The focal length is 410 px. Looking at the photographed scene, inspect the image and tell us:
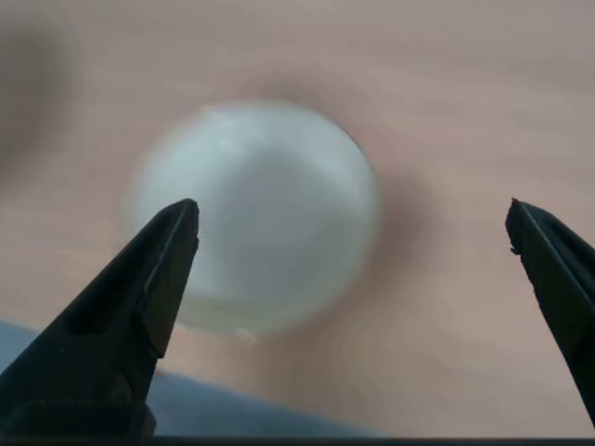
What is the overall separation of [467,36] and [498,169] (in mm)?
140

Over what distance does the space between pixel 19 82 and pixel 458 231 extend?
38.2 centimetres

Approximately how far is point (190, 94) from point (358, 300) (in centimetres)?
21.6

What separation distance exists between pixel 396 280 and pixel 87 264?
0.19 m

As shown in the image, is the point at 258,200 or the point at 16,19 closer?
the point at 258,200

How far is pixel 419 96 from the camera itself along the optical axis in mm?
301

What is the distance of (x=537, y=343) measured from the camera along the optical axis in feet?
0.67

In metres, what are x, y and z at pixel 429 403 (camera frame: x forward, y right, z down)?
(0.197, 0.065, 0.089)

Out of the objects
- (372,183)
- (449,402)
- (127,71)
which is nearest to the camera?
(449,402)

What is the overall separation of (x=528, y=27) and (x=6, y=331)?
43.7cm

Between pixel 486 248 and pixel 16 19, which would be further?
pixel 16 19

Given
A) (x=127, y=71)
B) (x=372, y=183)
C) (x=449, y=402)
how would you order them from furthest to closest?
(x=127, y=71), (x=372, y=183), (x=449, y=402)

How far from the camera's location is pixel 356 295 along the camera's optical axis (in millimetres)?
229

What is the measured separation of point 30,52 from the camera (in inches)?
15.28

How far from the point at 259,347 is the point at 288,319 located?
0.02 meters

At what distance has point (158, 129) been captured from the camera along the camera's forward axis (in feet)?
1.04

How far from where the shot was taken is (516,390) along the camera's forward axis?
194 millimetres

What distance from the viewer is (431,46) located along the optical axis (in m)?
0.33

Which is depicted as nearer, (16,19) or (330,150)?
(330,150)

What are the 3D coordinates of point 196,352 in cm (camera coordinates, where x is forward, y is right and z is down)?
(22.5, -5.4, 7.0)

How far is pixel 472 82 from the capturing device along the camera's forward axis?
11.90 inches

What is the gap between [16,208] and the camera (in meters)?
0.29

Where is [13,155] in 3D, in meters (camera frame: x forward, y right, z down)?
(0.321, -0.214, -0.051)
